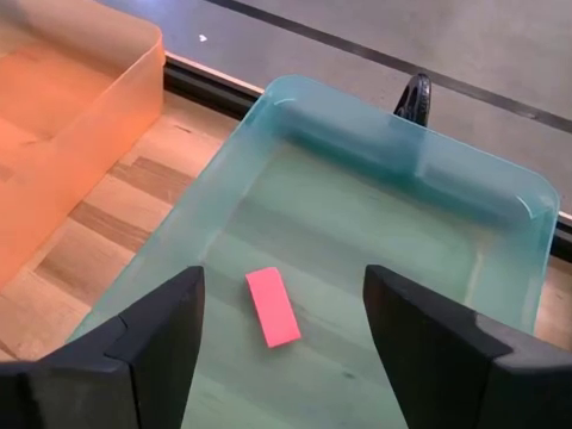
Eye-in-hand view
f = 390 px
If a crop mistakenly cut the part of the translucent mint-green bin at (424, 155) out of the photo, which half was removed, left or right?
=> Right.
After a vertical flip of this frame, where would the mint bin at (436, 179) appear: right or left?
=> Right.
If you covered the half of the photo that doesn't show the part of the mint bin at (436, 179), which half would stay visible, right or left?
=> Right.
